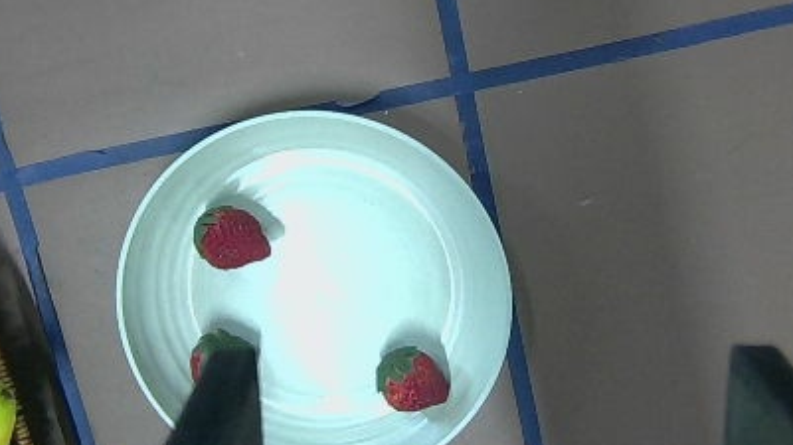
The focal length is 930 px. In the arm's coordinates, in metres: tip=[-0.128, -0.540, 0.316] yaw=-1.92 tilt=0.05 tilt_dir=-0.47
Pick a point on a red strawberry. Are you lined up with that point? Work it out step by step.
Red strawberry: at (414, 384)
Where the gripper would land: (460, 134)
Offset right in the image ≈ -0.024 m
Offset up in the image ≈ -0.123 m
Image right, in the arm's axes = (cos(yaw), sin(yaw)) = (cos(-1.92), sin(-1.92)) = (-0.342, -0.940)
Image up, in the arm's axes = (-sin(yaw), cos(yaw)) = (0.940, -0.342)
Move = offset right · image right + offset up · image up = -0.024 · (-0.342, -0.940) + (-0.123) · (0.940, -0.342) = (-0.107, 0.065) m
Target = tip + move = (-0.128, -0.540) + (-0.107, 0.065) = (-0.235, -0.475) m
Distance to move = √((-0.107)² + 0.065²) = 0.125 m
Lined up (within 0.02 m)? 0.125 ≥ 0.02, so no
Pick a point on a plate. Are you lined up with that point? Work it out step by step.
Plate: at (386, 252)
Where the gripper would land: (460, 134)
Offset right in the image ≈ -0.039 m
Offset up in the image ≈ -0.060 m
Image right, in the arm's axes = (cos(yaw), sin(yaw)) = (cos(-1.92), sin(-1.92)) = (-0.342, -0.940)
Image up, in the arm's axes = (-sin(yaw), cos(yaw)) = (0.940, -0.342)
Move = offset right · image right + offset up · image up = -0.039 · (-0.342, -0.940) + (-0.060) · (0.940, -0.342) = (-0.043, 0.057) m
Target = tip + move = (-0.128, -0.540) + (-0.043, 0.057) = (-0.171, -0.483) m
Distance to move = √((-0.043)² + 0.057²) = 0.071 m
Lined up (within 0.02 m)? 0.071 ≥ 0.02, so no
